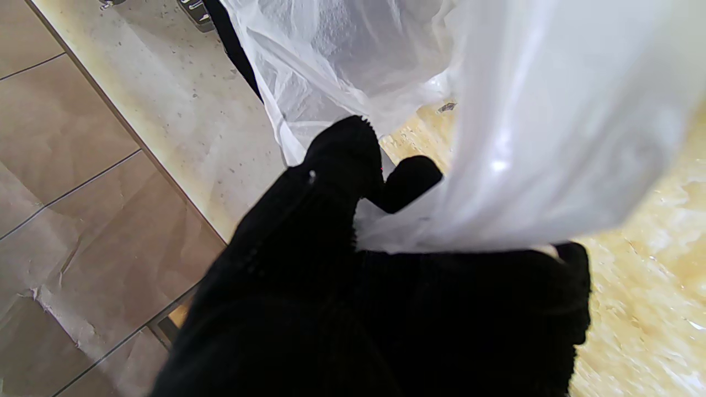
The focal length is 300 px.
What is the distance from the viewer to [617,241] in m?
0.243

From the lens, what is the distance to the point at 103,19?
20.97 inches

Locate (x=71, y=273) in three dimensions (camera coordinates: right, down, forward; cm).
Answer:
(-40.7, 10.3, 43.4)

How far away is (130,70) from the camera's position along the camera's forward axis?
0.522 metres

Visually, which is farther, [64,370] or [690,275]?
[64,370]

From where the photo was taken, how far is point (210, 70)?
55.1cm

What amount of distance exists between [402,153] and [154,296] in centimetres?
44.2

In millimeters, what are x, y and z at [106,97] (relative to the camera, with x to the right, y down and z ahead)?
(-410, -178, 503)

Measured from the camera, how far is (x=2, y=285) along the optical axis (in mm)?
413

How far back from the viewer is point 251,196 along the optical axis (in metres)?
0.520

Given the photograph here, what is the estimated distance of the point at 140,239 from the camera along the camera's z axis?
1.525 ft

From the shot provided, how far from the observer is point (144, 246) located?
464mm

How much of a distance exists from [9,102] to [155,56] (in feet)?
0.755

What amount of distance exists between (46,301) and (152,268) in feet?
0.457

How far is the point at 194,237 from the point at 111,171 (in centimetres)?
16.6

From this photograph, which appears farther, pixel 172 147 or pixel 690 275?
pixel 172 147

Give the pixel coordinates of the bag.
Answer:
(496, 121)

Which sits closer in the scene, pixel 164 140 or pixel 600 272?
pixel 600 272
